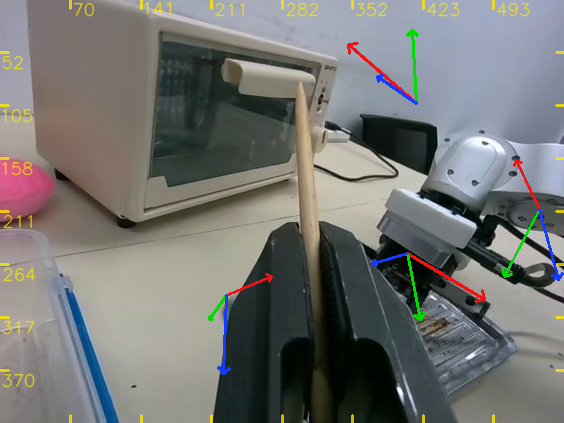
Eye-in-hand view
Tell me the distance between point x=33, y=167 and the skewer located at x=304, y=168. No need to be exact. Around 35 cm, point to point.
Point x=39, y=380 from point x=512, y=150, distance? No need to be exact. About 35 cm.
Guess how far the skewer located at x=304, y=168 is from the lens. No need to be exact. Depth: 11 cm.
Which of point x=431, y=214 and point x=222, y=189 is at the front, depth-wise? point x=431, y=214
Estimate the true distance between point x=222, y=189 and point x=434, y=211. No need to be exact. Roughly 26 cm in a straight line.
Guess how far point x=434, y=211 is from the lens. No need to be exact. Roughly 21 cm.
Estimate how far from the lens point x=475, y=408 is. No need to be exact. Looks like 26 cm.
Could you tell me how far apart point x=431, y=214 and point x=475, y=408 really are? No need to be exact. My estimate is 16 cm.
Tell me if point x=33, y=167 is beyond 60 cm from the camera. no
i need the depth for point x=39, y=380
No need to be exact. Approximately 20 cm.
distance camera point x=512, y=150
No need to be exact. About 26 cm from the camera.
